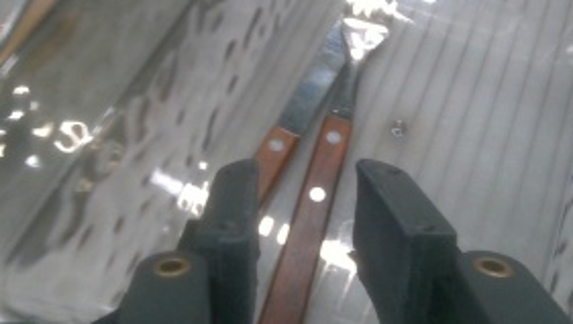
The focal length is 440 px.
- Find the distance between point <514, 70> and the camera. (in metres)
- Close to 0.218 m.
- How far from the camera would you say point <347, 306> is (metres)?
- The camera is 0.174 m from point <347, 306>.
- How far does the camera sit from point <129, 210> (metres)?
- 0.151 m or so.
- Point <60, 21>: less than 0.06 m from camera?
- no
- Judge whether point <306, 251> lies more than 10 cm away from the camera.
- yes
